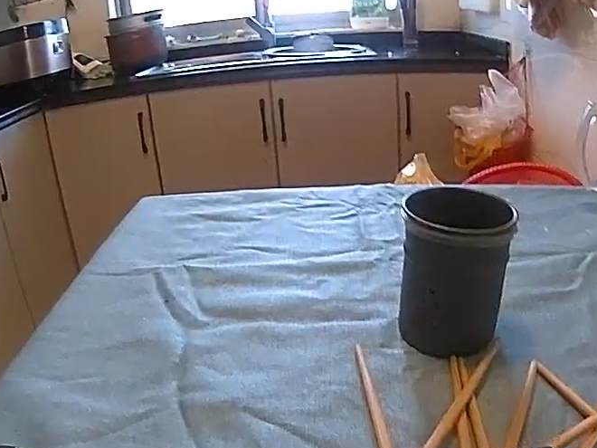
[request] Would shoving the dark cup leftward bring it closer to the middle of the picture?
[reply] yes
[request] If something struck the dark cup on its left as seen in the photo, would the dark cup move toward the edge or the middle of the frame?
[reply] the edge
